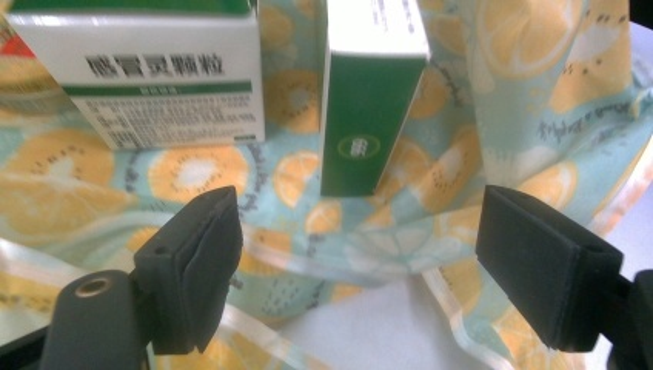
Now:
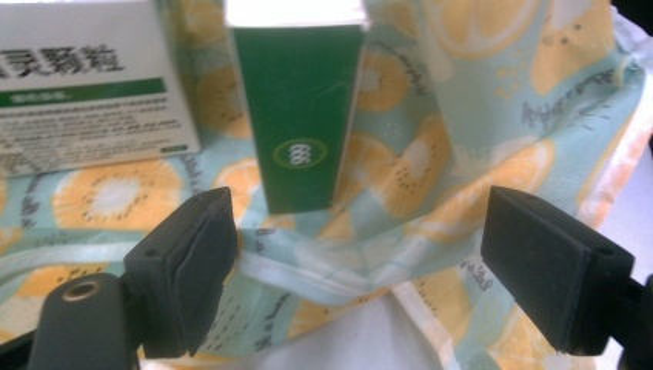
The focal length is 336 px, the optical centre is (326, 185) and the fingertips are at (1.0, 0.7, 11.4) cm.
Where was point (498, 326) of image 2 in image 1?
[503, 304]
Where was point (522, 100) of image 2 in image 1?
[542, 116]
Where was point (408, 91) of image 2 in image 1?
[447, 102]
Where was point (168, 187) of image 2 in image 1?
[238, 169]
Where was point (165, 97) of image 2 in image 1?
[248, 96]
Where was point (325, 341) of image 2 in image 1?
[360, 305]
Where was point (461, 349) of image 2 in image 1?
[469, 319]
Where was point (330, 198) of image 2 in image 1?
[374, 187]
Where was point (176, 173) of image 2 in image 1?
[244, 158]
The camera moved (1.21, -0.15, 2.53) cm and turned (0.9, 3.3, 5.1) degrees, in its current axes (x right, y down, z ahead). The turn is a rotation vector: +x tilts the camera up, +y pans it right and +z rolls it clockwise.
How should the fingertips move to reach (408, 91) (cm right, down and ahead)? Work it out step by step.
In image 1: (447, 102)
Lens distortion: small
Corrected for the turn = (447, 102) rotated by (-0.9, -3.3, -5.1) degrees = (418, 100)
Shift in x = 418 - 408 = 10 px
Pixels from centre = 418 - 326 = 92 px
Depth = (focal length * move right - pixels from centre * move ahead) / shift = (336 * 1.21 - 92 * 2.53) / 10 = (406.56 - 232.76) / 10 = 173.8 / 10 = 17.4 cm
Right of the camera = (x - centre x) * depth / focal length = (408 - 326) * 17.4 / 336 = 4.2 cm
Down from the camera = (y - centre y) * depth / focal length = (91 - 185) * 17.4 / 336 = -4.9 cm
Offset = (right, down, depth) - fingertips = (4.2, -4.9, 17.4) - (1.0, 0.7, 11.4) = (3.2, -5.6, 6.0) cm
Between the fingers? no
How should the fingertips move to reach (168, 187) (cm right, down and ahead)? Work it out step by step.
In image 1: (238, 169)
Lens distortion: small
Corrected for the turn = (238, 169) rotated by (-0.9, -3.3, -5.1) degrees = (216, 183)
Shift in x = 216 - 168 = 48 px
Pixels from centre = 216 - 326 = -110 px
Depth = (focal length * move right - pixels from centre * move ahead) / shift = (336 * 1.21 - (-110) * 2.53) / 48 = (406.56 - (-278.3)) / 48 = 684.86 / 48 = 14.3 cm
Right of the camera = (x - centre x) * depth / focal length = (168 - 326) * 14.3 / 336 = -6.7 cm
Down from the camera = (y - centre y) * depth / focal length = (187 - 185) * 14.3 / 336 = 0.1 cm
Offset = (right, down, depth) - fingertips = (-6.7, 0.1, 14.3) - (1.0, 0.7, 11.4) = (-7.7, -0.6, 2.9) cm
Between the fingers? no
